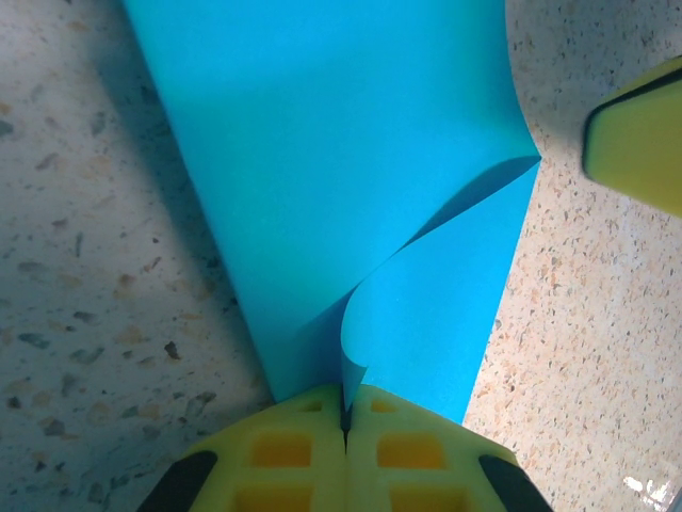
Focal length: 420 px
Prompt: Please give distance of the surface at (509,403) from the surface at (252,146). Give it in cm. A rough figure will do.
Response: About 12 cm

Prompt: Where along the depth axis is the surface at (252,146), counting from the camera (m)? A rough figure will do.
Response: About 0.07 m

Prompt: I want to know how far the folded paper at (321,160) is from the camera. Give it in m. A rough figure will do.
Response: About 0.08 m

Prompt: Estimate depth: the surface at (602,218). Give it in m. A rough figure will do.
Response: About 0.15 m

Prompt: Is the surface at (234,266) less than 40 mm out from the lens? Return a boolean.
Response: False

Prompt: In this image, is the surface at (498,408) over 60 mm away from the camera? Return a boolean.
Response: True

